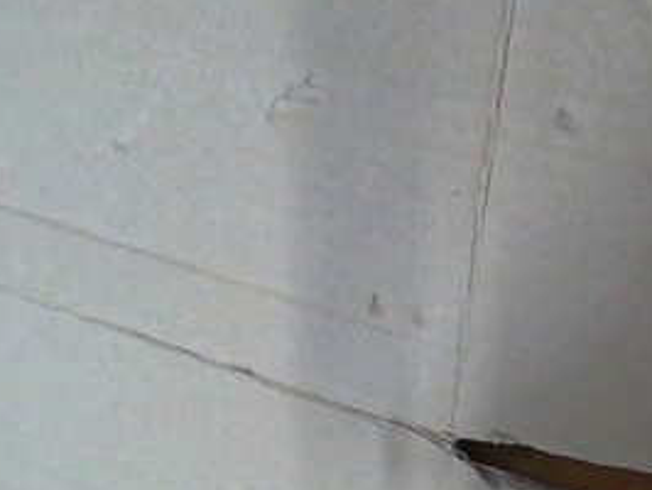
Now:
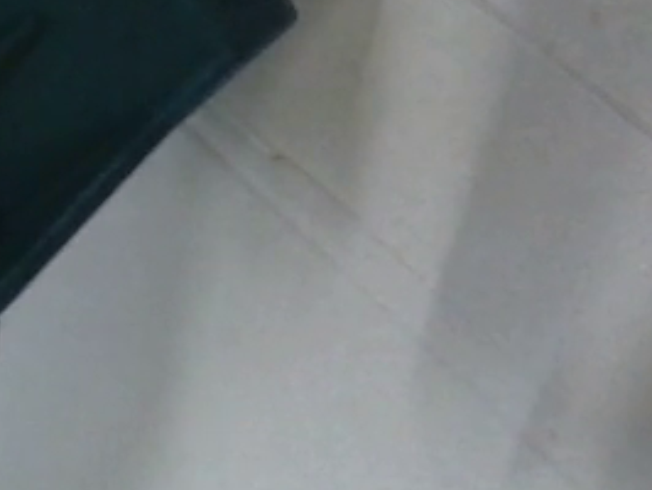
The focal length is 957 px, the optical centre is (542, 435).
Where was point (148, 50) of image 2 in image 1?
out of view
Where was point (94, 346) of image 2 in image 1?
out of view
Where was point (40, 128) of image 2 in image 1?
out of view
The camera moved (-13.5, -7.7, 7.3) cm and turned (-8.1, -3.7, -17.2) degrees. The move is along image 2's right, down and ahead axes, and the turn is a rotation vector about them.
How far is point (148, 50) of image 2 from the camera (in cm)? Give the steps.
Same point in image 1: out of view, so can't triangulate
Estimated depth ≈ 14.3 cm
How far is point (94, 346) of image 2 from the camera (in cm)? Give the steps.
Same point in image 1: out of view, so can't triangulate
Estimated depth ≈ 24.9 cm
